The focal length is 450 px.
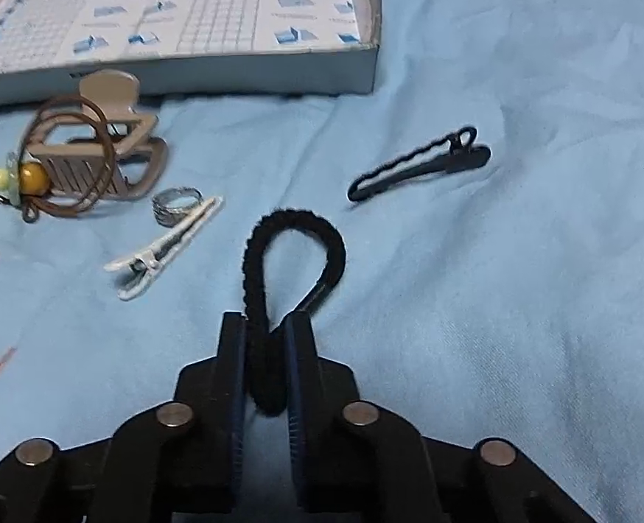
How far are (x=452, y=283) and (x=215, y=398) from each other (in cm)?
7.0

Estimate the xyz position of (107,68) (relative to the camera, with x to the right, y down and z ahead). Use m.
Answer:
(-0.112, -0.101, 0.206)

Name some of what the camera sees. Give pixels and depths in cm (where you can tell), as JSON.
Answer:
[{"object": "grey tray", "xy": [152, 83], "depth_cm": 21.9}, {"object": "blue blanket", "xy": [586, 267], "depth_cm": 10.8}, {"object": "hair tie", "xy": [292, 245]}, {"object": "white clip", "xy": [163, 256], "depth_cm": 15.5}]

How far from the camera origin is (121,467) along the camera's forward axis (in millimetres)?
62

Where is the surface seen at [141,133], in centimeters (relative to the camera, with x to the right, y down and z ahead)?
(-7.7, -5.4, 17.9)

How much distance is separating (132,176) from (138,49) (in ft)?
0.435

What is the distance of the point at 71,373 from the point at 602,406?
14.0 cm

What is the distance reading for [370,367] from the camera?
11.1 cm

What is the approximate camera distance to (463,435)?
0.299ft

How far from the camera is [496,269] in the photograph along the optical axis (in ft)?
0.388

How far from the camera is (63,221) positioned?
0.566 feet

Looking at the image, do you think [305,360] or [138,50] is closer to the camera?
[305,360]

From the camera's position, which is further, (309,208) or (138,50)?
(138,50)

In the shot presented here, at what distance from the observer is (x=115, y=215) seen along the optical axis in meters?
0.175

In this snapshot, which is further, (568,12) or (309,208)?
(568,12)

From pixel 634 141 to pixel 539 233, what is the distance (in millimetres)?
62

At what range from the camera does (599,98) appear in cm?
15.9

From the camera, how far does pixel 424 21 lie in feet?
0.909
